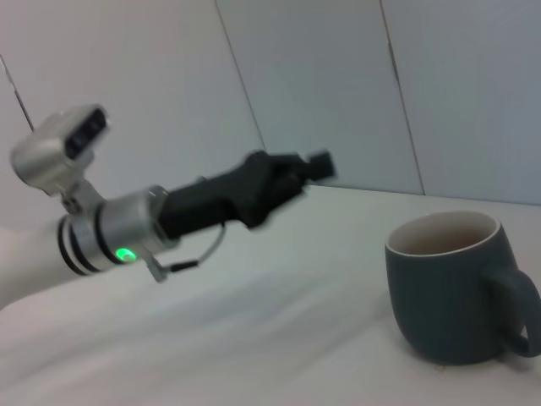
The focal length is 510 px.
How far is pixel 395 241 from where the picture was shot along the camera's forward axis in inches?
15.53

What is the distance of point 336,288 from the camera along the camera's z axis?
53.0 centimetres

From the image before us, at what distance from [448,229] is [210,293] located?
31.2 centimetres

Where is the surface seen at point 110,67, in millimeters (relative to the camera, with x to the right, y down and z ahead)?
(-276, -228, 858)

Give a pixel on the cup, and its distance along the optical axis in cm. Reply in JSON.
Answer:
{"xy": [457, 288], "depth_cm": 34.2}

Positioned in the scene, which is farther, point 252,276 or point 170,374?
point 252,276

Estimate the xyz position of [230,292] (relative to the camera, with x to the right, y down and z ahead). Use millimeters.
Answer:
(-54, 103, 599)

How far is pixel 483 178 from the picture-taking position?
23.88 inches

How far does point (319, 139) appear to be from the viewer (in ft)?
2.758

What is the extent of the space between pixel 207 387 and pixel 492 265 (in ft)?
0.817

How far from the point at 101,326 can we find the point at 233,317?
0.615 feet

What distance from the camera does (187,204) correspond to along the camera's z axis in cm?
42.7

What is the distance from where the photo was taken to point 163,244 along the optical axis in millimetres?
438

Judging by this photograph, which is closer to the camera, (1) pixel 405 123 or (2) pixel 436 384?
(2) pixel 436 384

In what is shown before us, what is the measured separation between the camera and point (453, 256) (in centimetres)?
33.8

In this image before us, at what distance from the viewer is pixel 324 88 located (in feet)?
2.534

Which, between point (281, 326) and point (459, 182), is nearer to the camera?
point (281, 326)

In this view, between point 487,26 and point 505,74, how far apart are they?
0.051 m
